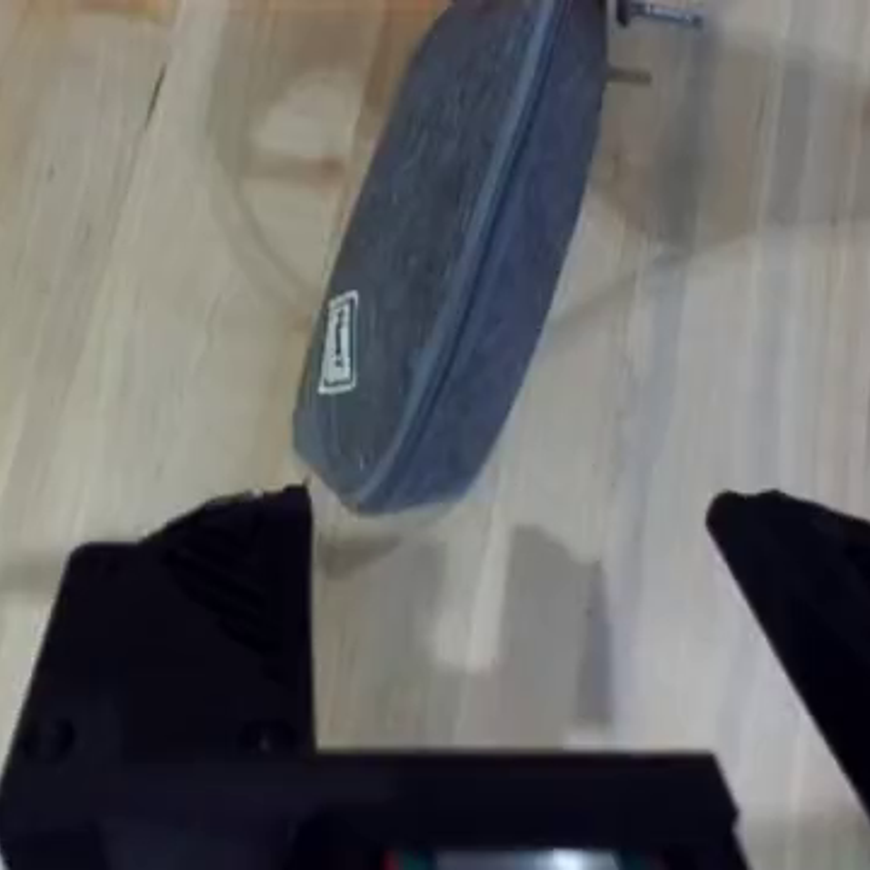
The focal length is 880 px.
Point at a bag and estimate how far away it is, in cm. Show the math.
Pixel: (339, 344)
Opposite edges: (351, 213), (557, 282)
Span in the image = sqrt((557 - 351)**2 + (282 - 213)**2) = 217 px
True span ~ 8.5 cm
Distance = focal length * true span / span in the image = 880 * 8.5 / 217 = 34.5 cm
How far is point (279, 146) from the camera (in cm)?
39.2
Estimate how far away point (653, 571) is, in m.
0.368
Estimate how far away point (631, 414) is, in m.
0.380
